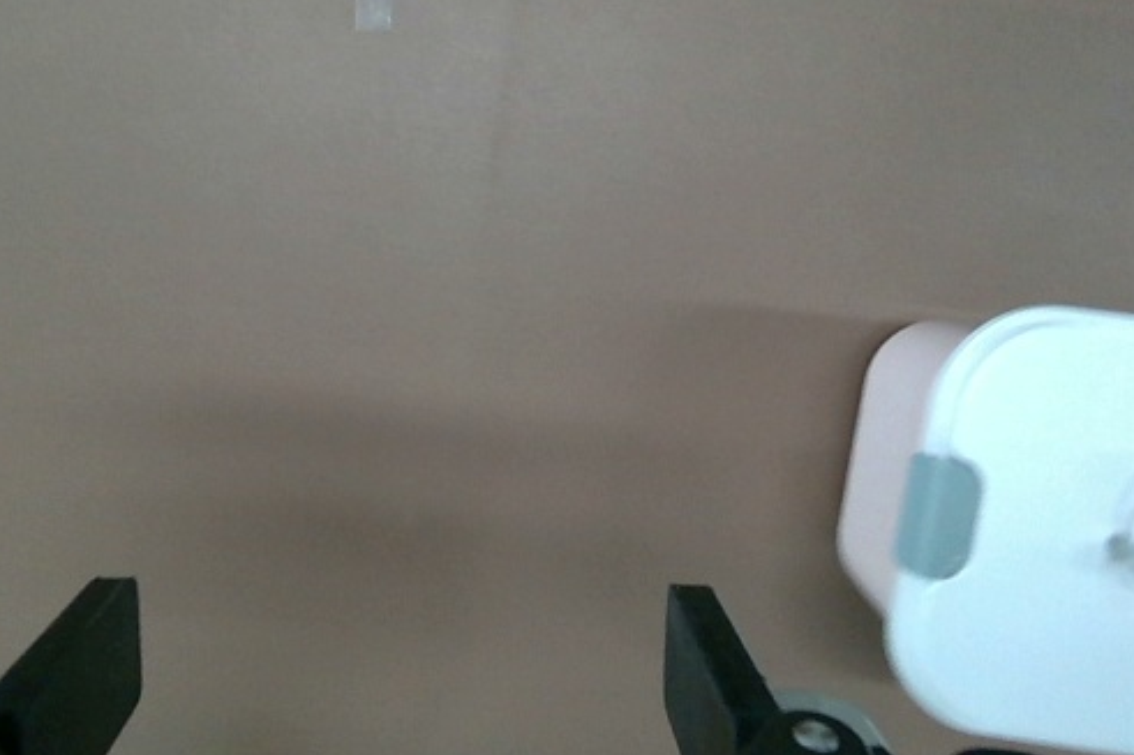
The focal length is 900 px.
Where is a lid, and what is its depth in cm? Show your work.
Location: (1042, 601)
Endpoints: (1040, 308), (1040, 742)
Span in the image = 742 - 308 = 434 px
Real span ≈ 24.3 cm
Distance = focal length * real span / span in the image = 900 * 24.3 / 434 = 50.4 cm
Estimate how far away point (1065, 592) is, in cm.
48.4
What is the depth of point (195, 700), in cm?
64.6
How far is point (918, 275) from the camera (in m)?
0.615
